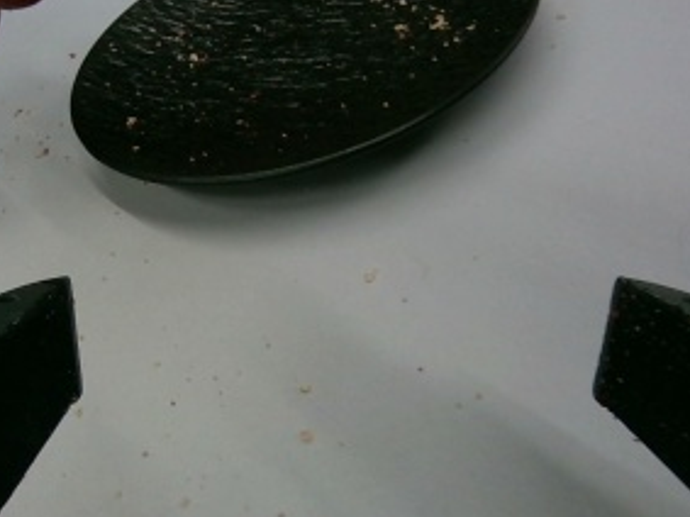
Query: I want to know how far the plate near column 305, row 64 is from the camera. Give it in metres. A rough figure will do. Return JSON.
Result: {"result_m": 0.23}
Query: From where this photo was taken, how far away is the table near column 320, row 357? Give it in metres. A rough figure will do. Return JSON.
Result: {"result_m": 0.15}
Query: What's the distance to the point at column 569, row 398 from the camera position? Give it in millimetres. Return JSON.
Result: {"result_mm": 133}
